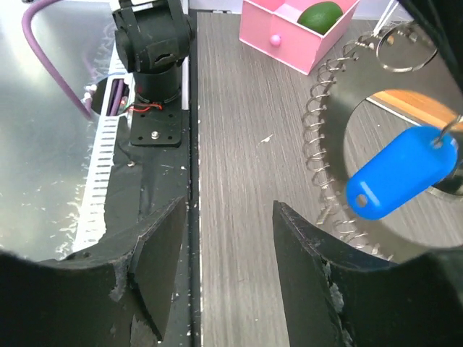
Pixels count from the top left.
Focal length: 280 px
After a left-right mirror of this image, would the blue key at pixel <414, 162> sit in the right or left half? left
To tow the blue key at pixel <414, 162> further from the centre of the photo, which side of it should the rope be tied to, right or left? right
